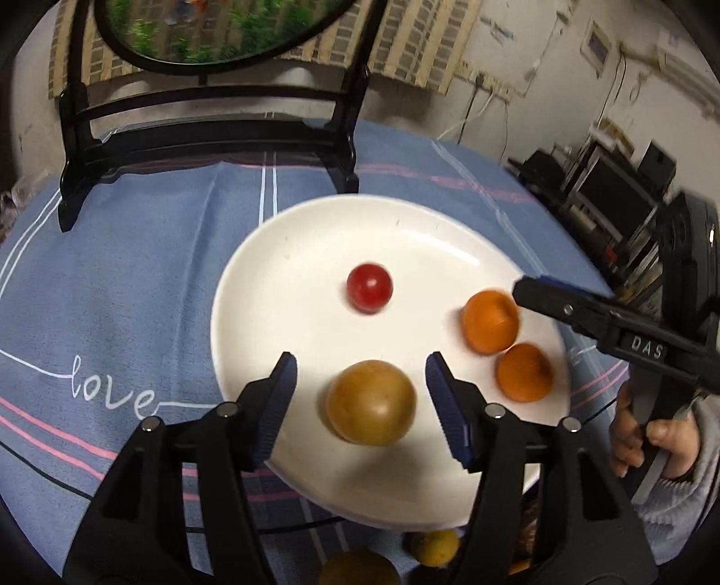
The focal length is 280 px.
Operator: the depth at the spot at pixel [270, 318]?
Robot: Approximately 16.5 centimeters.
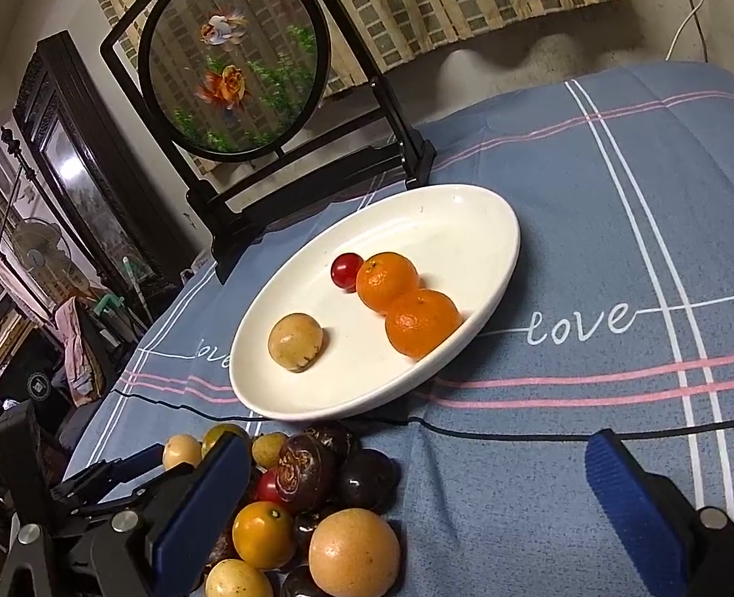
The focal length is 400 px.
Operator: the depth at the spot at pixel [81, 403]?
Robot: Approximately 181.4 centimeters.
